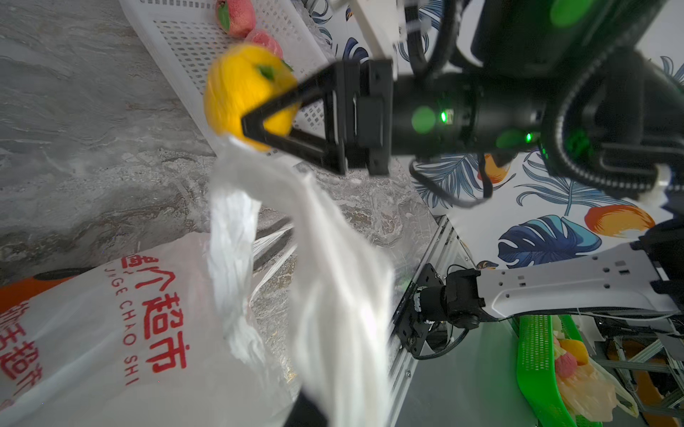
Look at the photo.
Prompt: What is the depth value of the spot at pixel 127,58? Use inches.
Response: 13.0 in.

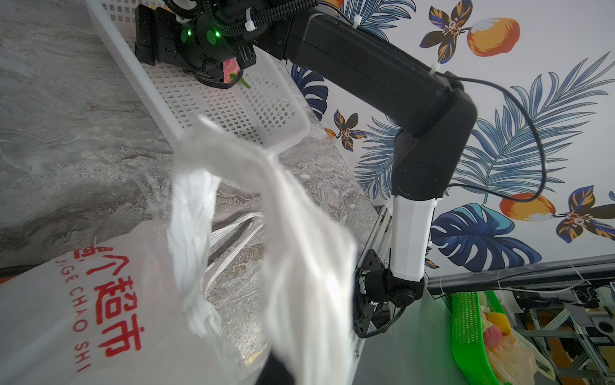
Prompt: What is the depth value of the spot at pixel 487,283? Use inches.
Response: 24.4 in.

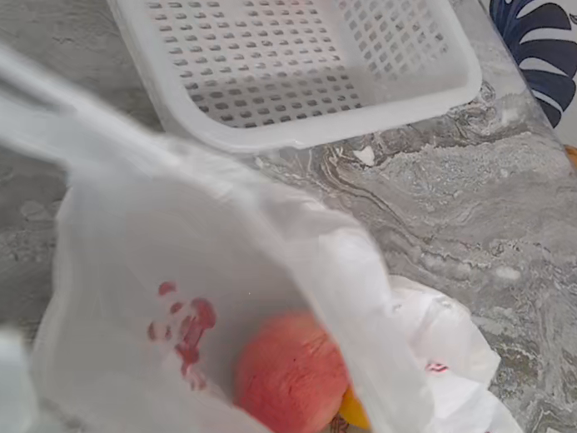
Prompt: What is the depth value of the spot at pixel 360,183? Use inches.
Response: 19.2 in.

